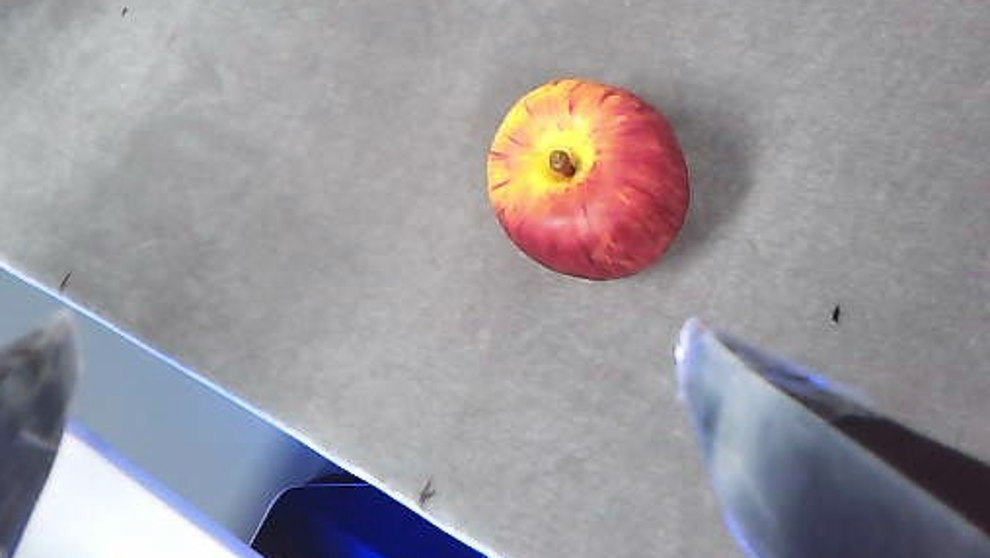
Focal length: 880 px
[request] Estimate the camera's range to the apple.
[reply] 29.9 centimeters
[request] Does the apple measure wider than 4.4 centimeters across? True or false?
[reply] true
